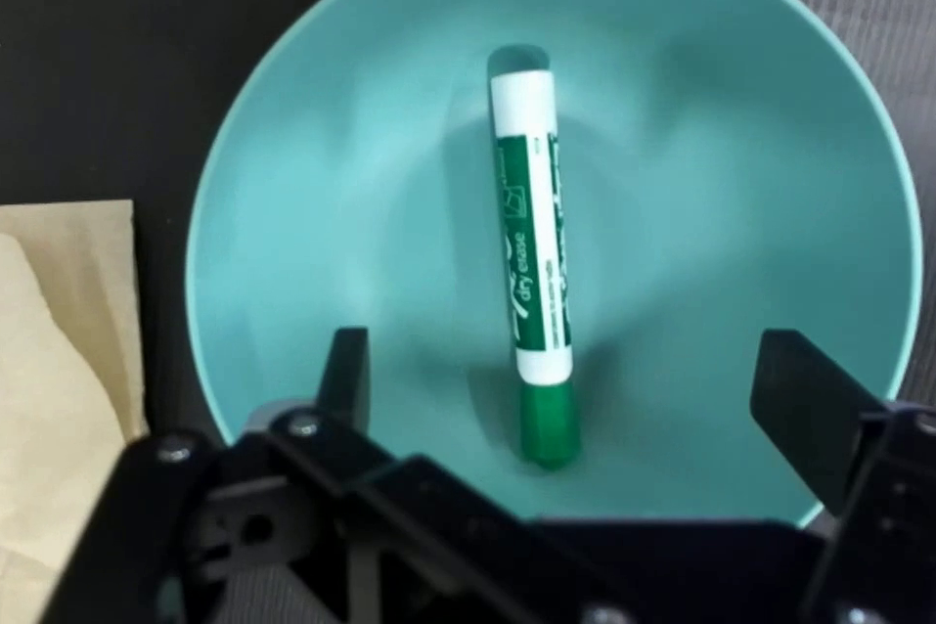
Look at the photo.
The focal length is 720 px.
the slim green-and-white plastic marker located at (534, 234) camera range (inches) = 8.3
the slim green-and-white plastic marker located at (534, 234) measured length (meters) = 0.130
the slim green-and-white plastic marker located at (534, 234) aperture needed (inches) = 0.7
